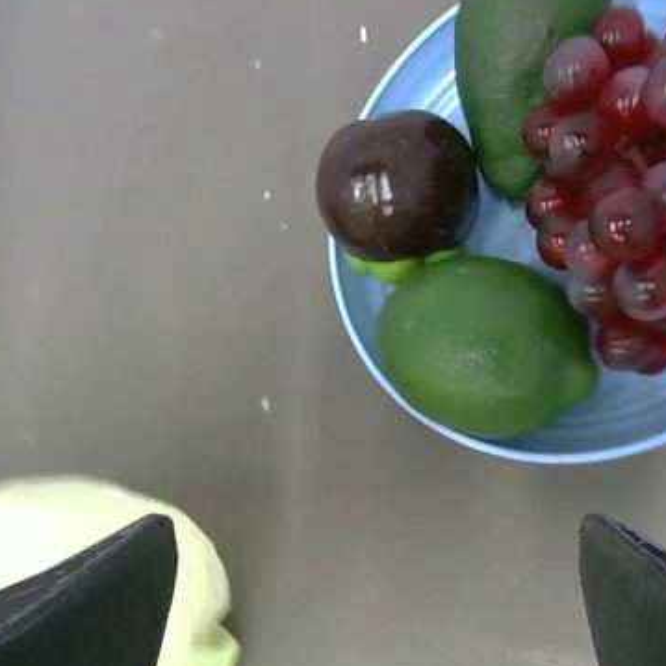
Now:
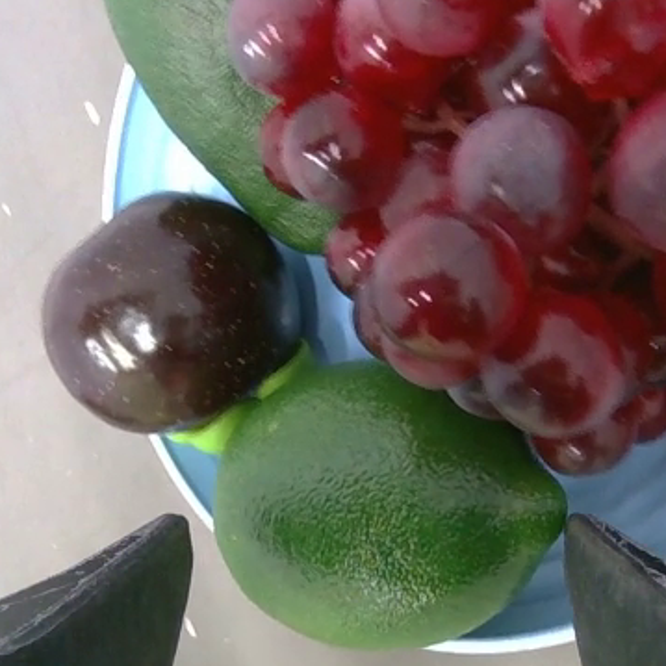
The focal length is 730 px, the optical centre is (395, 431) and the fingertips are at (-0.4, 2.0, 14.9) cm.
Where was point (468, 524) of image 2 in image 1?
[545, 367]
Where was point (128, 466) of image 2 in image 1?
[272, 276]
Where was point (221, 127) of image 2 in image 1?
[501, 96]
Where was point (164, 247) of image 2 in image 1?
[423, 145]
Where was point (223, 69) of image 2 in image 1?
[522, 68]
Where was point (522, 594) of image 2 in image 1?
[550, 424]
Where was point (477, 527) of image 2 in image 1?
[549, 371]
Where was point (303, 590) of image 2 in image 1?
[429, 368]
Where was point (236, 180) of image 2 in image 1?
[486, 128]
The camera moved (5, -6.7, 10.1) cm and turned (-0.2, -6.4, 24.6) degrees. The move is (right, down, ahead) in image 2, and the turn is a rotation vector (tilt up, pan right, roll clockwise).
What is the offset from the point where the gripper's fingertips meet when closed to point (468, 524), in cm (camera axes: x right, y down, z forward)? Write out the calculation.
Same point in image 1: (545, 367)
Lens distortion: small
Corrected for the turn = (545, 367) rotated by (0.2, 6.4, -24.6) degrees = (587, 287)
Disparity in y = 287 - 524 = -237 px
Pixels from centre = 287 - 431 = -144 px
Depth = (focal length × move down - pixels from centre × move ahead) / disparity = (730 × (-6.7) - (-144) × 10.1) / (-237) = (-4891 - (-1454.4)) / (-237) = -3436.6 / (-237) = 14.5 cm
Right of the camera = (x - centre x) × depth / focal length = (468 - 395) × 14.5 / 730 = 1.4 cm
Down from the camera = (y - centre y) × depth / focal length = (524 - 431) × 14.5 / 730 = 1.8 cm
Offset = (right, down, depth) - fingertips = (1.4, 1.8, 14.5) - (-0.4, 2.0, 14.9) = (1.8, -0.2, -0.4) cm
Between the fingers? yes
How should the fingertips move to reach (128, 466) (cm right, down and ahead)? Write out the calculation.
Same point in image 1: (272, 276)
Lens distortion: small
Corrected for the turn = (272, 276) rotated by (0.2, 6.4, -24.6) degrees = (299, 323)
Disparity in x = 299 - 128 = 171 px
Pixels from centre = 299 - 395 = -96 px
Depth = (focal length × move right - pixels from centre × move ahead) / disparity = (730 × 5 - (-96) × 10.1) / 171 = (3650 - (-969.6)) / 171 = 4619.6 / 171 = 27.0 cm
Right of the camera = (x - centre x) × depth / focal length = (128 - 395) × 27.0 / 730 = -9.9 cm
Down from the camera = (y - centre y) × depth / focal length = (466 - 431) × 27.0 / 730 = 1.3 cm
Offset = (right, down, depth) - fingertips = (-9.9, 1.3, 27.0) - (-0.4, 2.0, 14.9) = (-9.5, -0.7, 12.1) cm
Between the fingers? no
